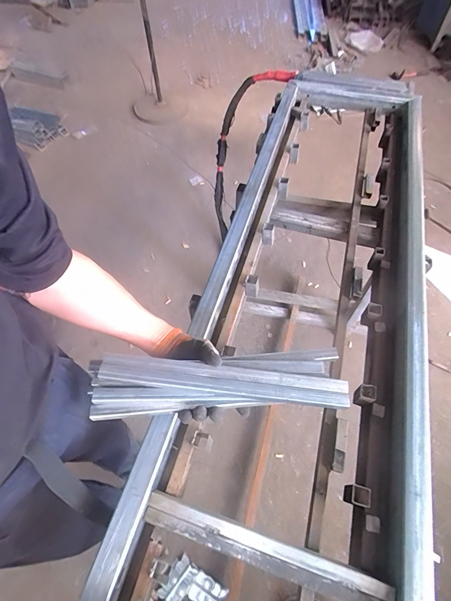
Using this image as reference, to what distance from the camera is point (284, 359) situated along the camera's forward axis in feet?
1.677

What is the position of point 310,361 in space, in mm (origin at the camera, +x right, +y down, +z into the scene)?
(138, 98, 506)

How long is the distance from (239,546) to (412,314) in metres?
0.516

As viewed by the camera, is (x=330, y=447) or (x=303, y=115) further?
(x=303, y=115)

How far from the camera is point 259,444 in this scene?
130.7 centimetres

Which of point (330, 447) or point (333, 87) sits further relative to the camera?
point (333, 87)

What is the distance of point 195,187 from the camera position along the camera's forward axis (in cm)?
225.6

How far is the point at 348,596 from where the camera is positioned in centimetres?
42.6

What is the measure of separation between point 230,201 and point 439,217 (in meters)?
1.505

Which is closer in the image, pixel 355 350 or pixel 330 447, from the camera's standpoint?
pixel 330 447

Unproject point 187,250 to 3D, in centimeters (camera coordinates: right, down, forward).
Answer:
(-22.8, -30.1, 190.0)

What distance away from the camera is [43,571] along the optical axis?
42.61 inches

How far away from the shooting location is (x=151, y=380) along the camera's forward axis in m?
0.460

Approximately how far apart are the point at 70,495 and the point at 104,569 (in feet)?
0.364

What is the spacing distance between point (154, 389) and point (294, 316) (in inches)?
49.06

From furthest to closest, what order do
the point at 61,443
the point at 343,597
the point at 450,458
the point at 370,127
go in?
the point at 450,458 → the point at 370,127 → the point at 61,443 → the point at 343,597

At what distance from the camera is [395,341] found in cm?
62.7

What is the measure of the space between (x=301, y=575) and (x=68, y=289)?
0.517 metres

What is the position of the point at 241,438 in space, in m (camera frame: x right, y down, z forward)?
(0.068, 0.587, 1.325)

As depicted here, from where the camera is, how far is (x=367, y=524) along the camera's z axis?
1.604 ft

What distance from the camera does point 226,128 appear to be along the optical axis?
5.469ft

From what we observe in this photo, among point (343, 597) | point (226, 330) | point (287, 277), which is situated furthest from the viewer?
point (287, 277)

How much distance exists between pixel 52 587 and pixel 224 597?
584 millimetres
